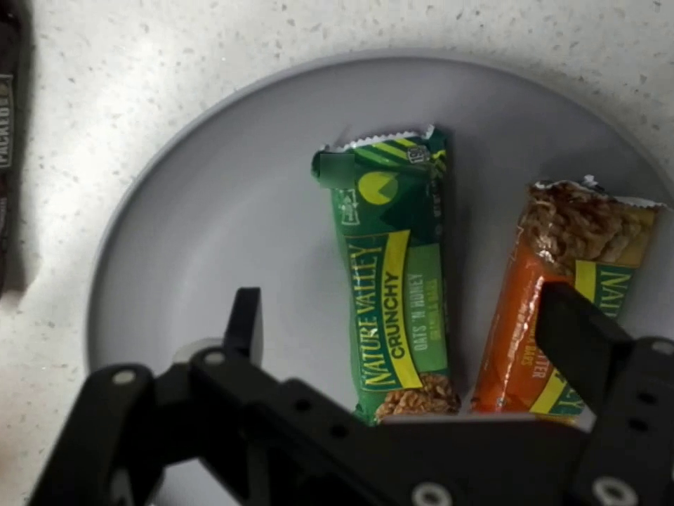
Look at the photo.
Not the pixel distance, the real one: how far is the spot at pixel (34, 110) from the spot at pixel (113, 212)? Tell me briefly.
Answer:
Around 5.4 centimeters, point to point.
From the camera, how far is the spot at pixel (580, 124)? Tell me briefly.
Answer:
About 19.5 centimeters from the camera.
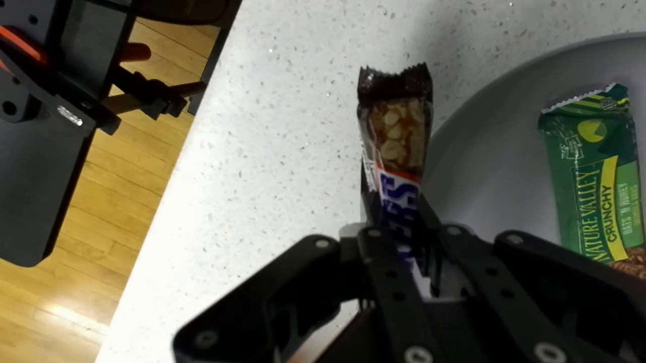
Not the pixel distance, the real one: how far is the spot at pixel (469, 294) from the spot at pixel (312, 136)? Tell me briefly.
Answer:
Around 15.2 centimeters, point to point.
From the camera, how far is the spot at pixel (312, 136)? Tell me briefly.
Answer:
About 23.1 centimeters from the camera.
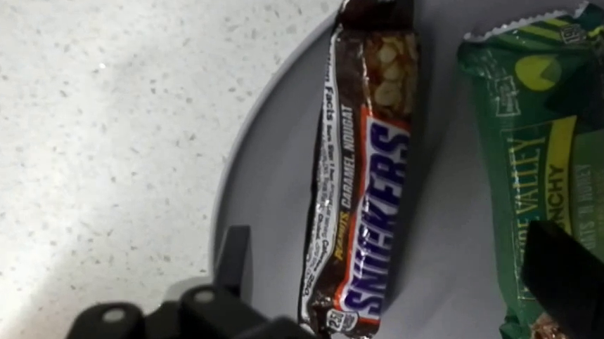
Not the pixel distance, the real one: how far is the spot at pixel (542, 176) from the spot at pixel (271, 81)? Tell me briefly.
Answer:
Around 9.9 centimeters, point to point.
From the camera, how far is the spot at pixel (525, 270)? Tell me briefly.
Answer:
About 16.0 centimeters from the camera.
